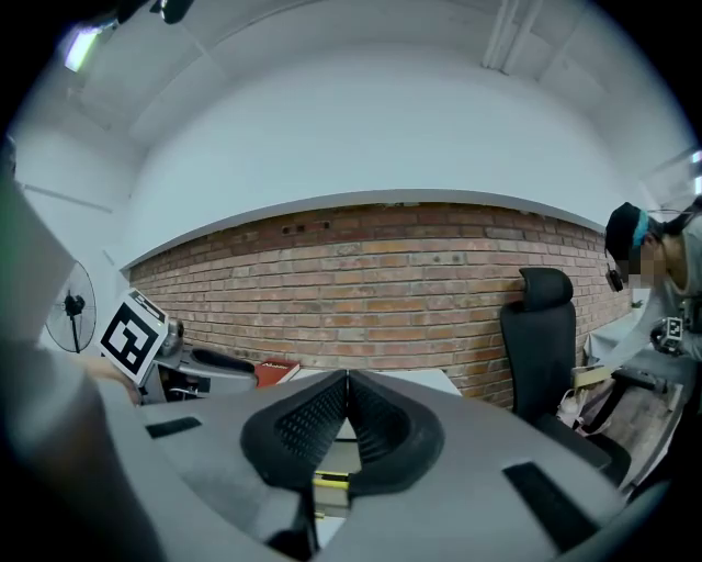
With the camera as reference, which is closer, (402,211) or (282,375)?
(282,375)

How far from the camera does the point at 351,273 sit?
0.641 m

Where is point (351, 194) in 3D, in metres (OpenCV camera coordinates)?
(-0.001, -0.309, 0.534)

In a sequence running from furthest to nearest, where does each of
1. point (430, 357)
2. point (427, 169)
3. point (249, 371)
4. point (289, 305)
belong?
point (289, 305) → point (430, 357) → point (427, 169) → point (249, 371)

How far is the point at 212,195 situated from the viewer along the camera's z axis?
0.605 metres

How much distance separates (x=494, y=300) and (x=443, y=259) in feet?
0.917

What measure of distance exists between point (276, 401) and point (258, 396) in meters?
0.011

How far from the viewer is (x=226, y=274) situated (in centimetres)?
72.4

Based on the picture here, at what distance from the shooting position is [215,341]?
723mm

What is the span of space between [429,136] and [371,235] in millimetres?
472

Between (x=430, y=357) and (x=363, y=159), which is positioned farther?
(x=430, y=357)

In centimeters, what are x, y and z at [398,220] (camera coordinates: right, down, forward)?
(18.7, -25.4, 62.3)

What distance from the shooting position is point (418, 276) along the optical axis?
60.6 centimetres

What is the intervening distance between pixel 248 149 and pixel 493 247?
118.6 cm

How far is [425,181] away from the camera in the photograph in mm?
487

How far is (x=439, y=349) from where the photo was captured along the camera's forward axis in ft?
1.908

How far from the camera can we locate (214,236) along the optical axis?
74.8cm
